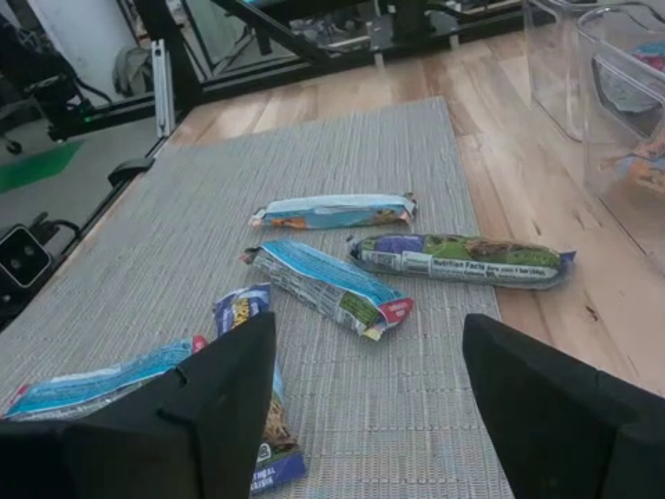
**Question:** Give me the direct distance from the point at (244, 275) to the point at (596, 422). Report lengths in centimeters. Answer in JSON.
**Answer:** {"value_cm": 29.6}

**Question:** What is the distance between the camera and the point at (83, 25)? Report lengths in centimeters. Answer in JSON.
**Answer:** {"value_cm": 335.9}

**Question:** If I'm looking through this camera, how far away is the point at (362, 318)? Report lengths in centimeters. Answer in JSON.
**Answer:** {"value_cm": 25.7}

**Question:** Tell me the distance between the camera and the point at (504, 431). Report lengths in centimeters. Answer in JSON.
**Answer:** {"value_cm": 8.6}

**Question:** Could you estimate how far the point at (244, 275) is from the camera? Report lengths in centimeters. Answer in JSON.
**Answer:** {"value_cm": 33.9}

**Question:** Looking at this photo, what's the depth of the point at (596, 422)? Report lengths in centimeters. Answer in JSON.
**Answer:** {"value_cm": 6.1}

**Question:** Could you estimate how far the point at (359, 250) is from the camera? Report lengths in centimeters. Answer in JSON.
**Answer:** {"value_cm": 30.6}

